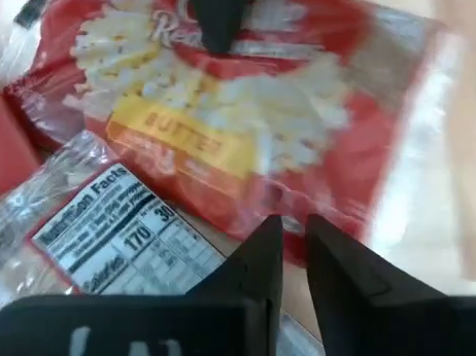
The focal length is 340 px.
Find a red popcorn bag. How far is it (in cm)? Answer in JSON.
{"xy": [261, 131], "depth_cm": 11.9}
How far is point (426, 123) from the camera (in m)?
0.138
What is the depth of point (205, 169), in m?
0.115
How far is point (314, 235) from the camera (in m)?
0.090
